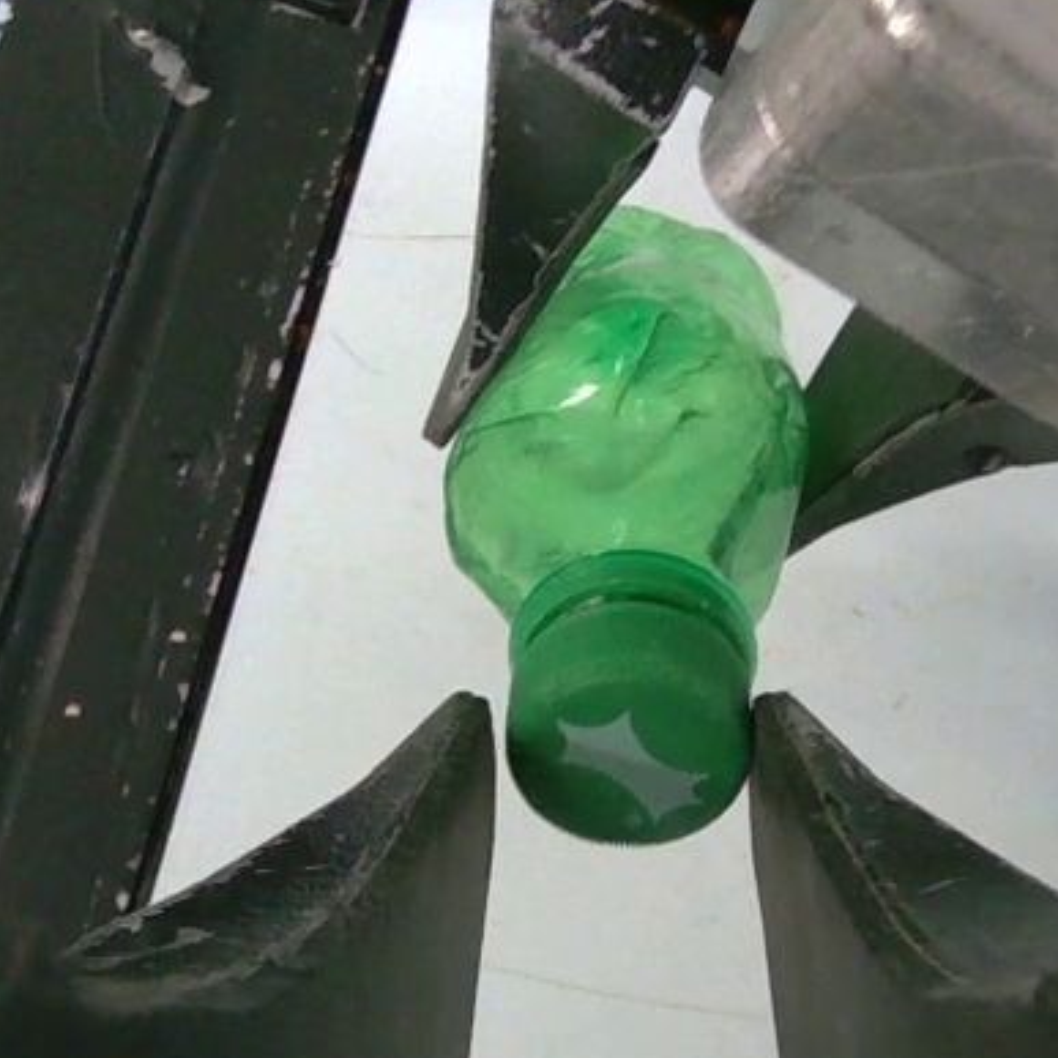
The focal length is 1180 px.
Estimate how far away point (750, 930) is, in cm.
41.9
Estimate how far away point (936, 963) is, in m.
0.07
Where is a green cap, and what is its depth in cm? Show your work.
Pixel: (632, 649)
Edge pixels: (626, 843), (635, 554)
Apparent size = sqrt((635 - 626)^2 + (843 - 554)^2) = 289 px
Actual size: about 3.6 cm
Distance from the camera = focal length * actual size / apparent size = 1180 * 3.6 / 289 = 14.7 cm
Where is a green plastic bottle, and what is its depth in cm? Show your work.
Pixel: (624, 477)
Edge pixels: (445, 493), (784, 556)
Apparent size = sqrt((784 - 445)^2 + (556 - 493)^2) = 345 px
Actual size: about 5.4 cm
Distance from the camera = focal length * actual size / apparent size = 1180 * 5.4 / 345 = 18.5 cm
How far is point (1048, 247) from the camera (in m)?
0.08
